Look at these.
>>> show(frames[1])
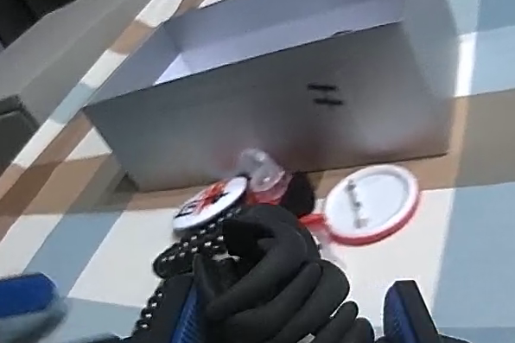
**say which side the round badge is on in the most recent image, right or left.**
right

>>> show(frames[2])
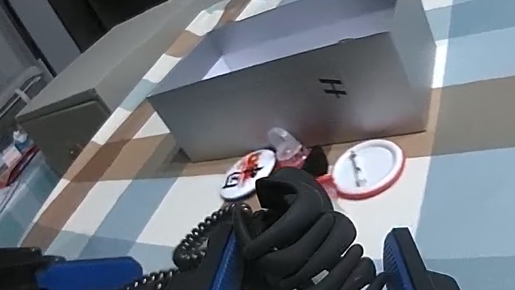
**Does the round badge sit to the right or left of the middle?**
right

